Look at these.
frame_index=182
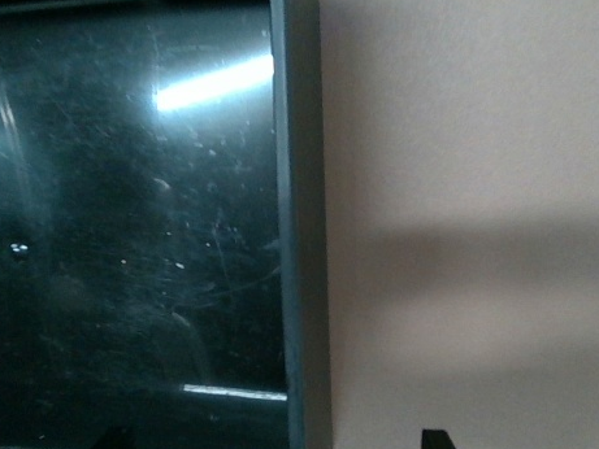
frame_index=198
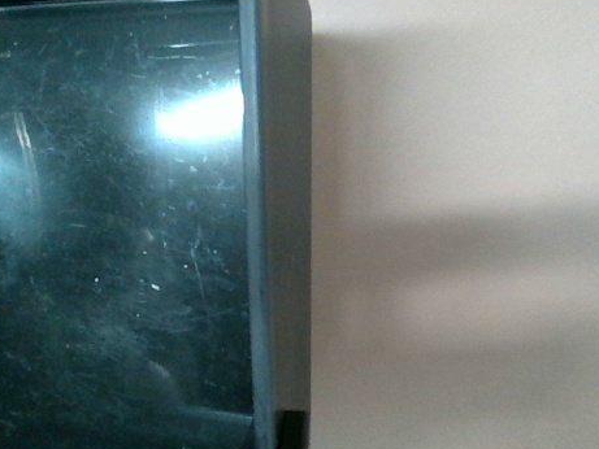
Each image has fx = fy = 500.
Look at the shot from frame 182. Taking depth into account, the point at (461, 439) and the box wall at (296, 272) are 15.3 cm apart.
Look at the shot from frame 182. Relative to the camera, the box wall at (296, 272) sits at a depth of 12.4 cm.
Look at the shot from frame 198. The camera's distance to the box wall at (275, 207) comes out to 12.1 cm.
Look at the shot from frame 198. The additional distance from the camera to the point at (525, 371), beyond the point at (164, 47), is 4.5 cm.
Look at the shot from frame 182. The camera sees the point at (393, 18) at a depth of 20.9 cm.
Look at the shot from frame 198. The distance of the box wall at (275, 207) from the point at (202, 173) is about 10.0 cm.
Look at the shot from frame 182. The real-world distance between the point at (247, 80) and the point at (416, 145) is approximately 7.7 cm.
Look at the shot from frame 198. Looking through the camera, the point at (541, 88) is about 23.6 cm away.
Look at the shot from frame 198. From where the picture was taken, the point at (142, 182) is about 21.9 cm away.
